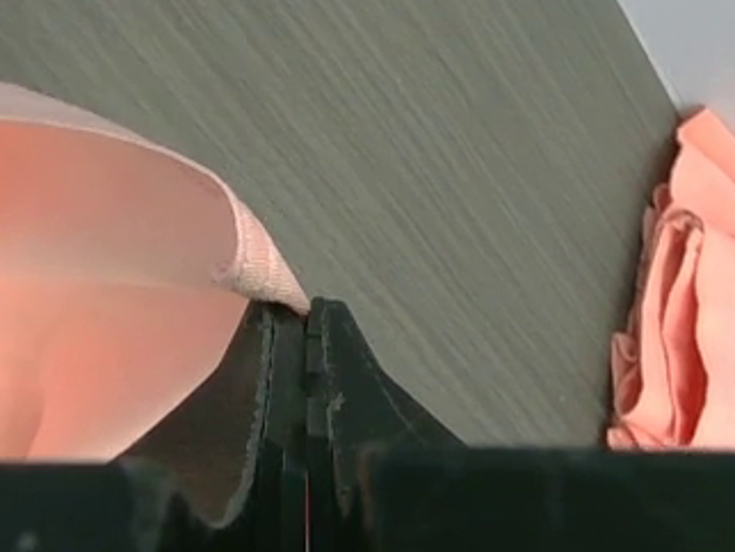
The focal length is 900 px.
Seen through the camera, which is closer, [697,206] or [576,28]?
[576,28]

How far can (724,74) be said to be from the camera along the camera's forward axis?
678mm

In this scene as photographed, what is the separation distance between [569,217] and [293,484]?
0.569 m

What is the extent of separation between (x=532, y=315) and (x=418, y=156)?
141 mm

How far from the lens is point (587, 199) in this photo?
0.642 metres

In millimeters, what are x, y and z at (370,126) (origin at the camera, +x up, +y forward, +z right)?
(85, 507, 2)

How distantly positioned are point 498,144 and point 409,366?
159 millimetres

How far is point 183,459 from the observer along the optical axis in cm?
8.2

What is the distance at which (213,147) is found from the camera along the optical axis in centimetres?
43.8

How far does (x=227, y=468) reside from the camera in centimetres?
8.0

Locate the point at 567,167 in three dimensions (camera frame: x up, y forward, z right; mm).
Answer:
(76, 626, 138)

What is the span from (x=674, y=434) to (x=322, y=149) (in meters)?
0.333

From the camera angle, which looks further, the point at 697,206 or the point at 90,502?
the point at 697,206

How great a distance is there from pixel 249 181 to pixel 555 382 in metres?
0.273

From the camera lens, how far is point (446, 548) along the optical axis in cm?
3.3

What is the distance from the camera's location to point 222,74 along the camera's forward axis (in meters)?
0.442

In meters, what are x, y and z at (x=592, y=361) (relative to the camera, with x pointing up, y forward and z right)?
(-0.059, 0.642, 0.156)

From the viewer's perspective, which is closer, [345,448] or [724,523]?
[724,523]

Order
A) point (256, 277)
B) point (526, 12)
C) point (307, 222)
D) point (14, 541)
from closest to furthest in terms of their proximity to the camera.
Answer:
point (14, 541), point (256, 277), point (307, 222), point (526, 12)

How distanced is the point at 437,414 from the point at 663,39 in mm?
351

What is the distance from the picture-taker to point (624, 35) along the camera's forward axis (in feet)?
2.219

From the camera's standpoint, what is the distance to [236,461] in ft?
0.269

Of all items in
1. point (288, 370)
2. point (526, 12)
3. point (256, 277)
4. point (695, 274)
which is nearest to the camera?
point (288, 370)
